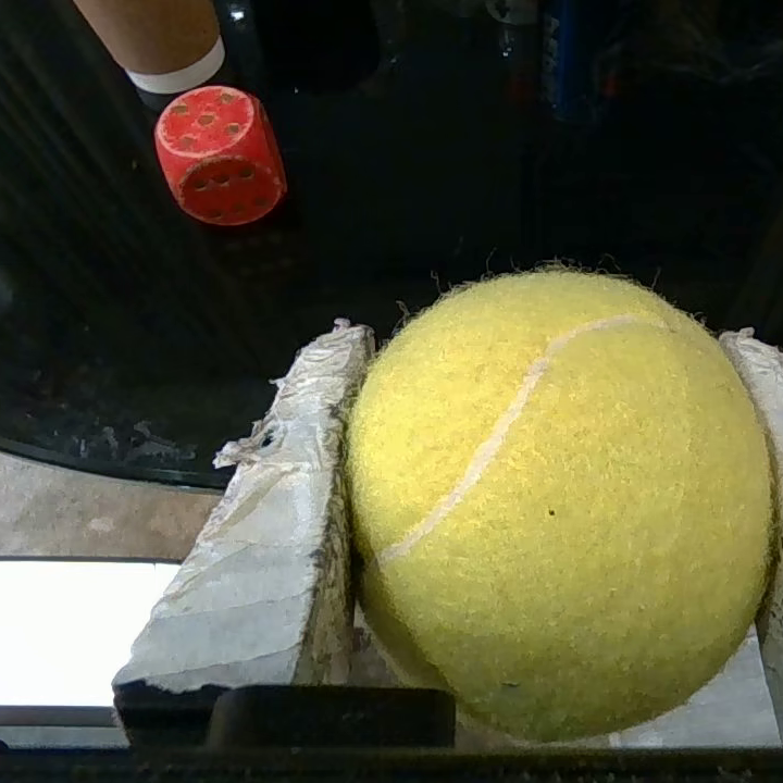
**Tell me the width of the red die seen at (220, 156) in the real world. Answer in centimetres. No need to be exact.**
It measures about 5 cm.

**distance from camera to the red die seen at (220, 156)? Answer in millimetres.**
Estimated at 318 mm.

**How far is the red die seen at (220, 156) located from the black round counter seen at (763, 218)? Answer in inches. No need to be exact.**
It comes to 10 in.

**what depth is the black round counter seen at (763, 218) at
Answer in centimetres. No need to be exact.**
I'd say 35 cm.

